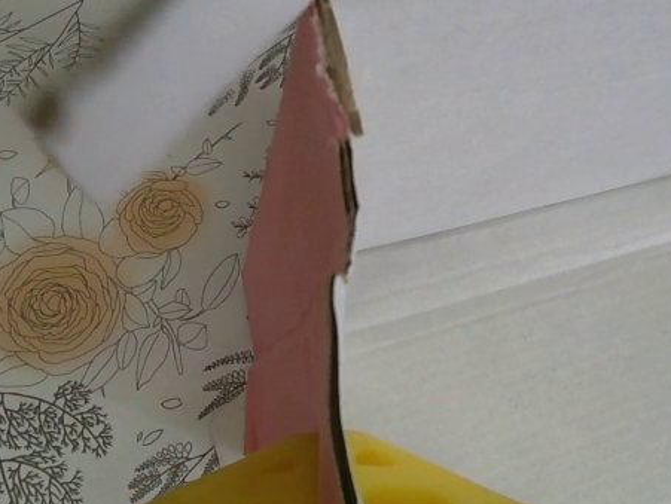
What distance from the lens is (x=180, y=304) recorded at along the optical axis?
17.5 cm

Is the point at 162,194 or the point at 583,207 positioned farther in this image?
the point at 583,207

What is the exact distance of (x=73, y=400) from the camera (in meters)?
0.159

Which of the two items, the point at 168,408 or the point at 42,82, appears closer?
the point at 168,408

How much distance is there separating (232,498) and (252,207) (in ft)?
0.428

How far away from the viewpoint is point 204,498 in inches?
2.81

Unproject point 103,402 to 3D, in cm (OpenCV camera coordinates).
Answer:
(-6.5, 4.2, 16.0)

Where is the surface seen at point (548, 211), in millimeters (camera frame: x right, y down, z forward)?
(77, -15, 213)

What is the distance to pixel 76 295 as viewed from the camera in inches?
6.71

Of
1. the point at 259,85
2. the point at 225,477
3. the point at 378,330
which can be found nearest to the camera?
the point at 225,477

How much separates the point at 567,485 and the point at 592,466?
1.1cm

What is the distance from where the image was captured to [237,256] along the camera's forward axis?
0.185 meters

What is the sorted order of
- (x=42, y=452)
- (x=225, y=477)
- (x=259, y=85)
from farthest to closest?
(x=259, y=85), (x=42, y=452), (x=225, y=477)

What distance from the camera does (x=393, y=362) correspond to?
0.180 metres

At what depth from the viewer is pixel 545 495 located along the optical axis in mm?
172

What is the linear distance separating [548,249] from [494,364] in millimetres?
49

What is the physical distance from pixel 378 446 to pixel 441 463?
9.6 cm

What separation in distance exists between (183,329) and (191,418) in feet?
0.086

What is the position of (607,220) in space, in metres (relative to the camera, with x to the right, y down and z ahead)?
(0.100, -0.011, 0.216)

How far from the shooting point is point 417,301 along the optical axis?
19.0 centimetres

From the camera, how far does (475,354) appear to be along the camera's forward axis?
0.610 ft

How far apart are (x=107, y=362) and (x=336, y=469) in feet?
0.383

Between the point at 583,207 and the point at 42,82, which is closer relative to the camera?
the point at 42,82
